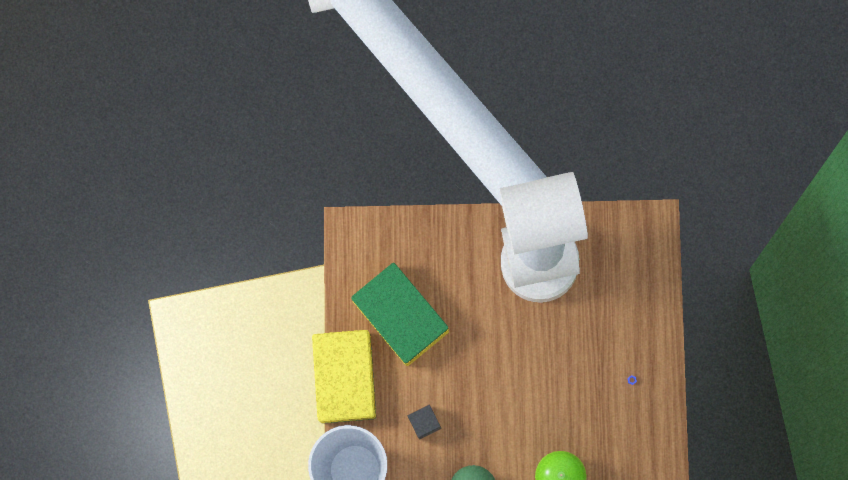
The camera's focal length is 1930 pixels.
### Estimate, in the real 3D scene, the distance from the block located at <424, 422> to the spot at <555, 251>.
Best guess: 1.0 ft.

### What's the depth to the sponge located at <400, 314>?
7.5 ft.

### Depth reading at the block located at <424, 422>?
7.5 ft, roughly.

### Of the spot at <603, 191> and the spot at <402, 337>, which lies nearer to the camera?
Should be the spot at <402, 337>.

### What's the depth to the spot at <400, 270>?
Close to 7.6 ft.

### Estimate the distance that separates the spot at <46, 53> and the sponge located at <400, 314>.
The distance is about 4.2 ft.

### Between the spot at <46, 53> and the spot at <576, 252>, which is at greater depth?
The spot at <46, 53> is deeper.

